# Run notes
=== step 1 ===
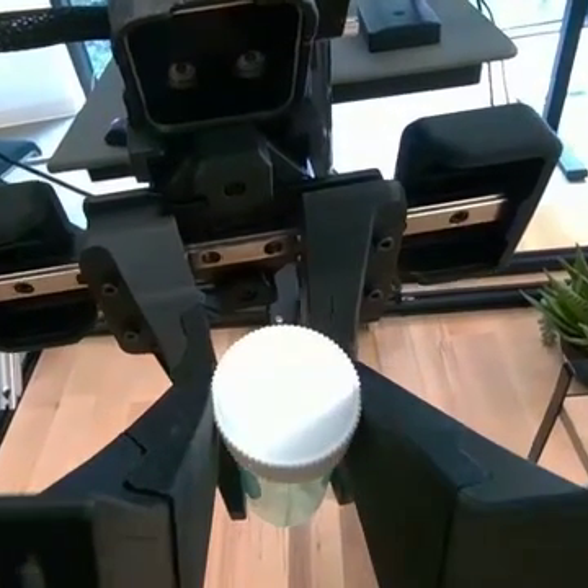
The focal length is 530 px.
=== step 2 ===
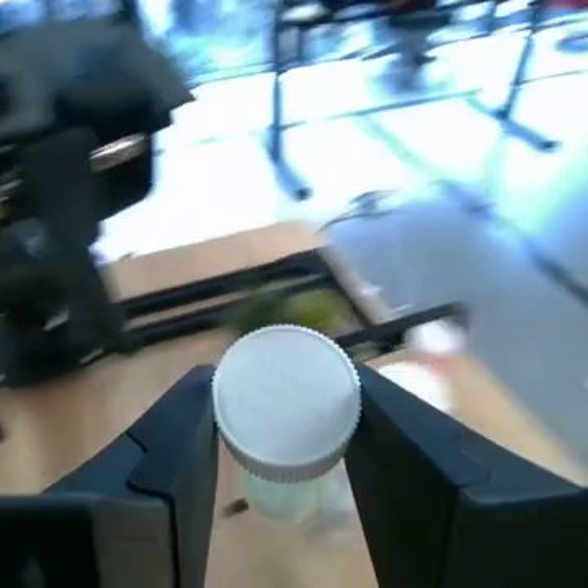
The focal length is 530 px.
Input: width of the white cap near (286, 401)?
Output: 1.0 in
